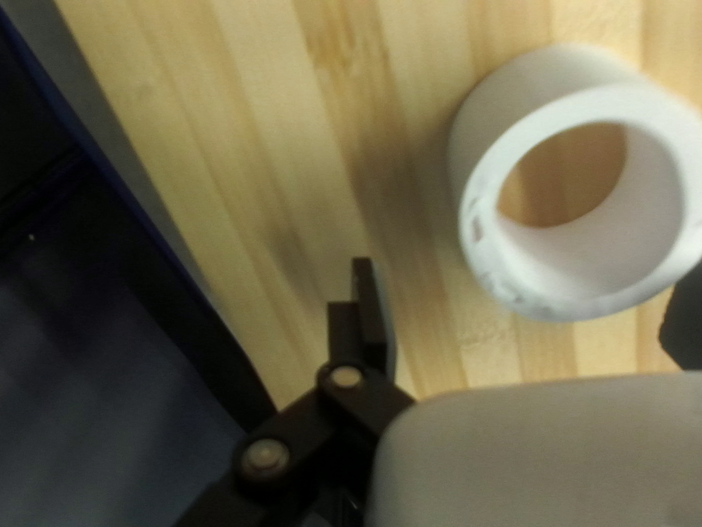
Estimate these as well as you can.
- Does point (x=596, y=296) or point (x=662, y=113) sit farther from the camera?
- point (x=596, y=296)
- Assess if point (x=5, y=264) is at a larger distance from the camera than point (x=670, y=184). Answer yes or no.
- yes
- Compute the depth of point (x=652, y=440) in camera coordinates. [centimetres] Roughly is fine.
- 7 cm
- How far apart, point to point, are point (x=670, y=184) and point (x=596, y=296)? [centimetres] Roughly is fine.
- 3 cm
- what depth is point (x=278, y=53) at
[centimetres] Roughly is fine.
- 15 cm
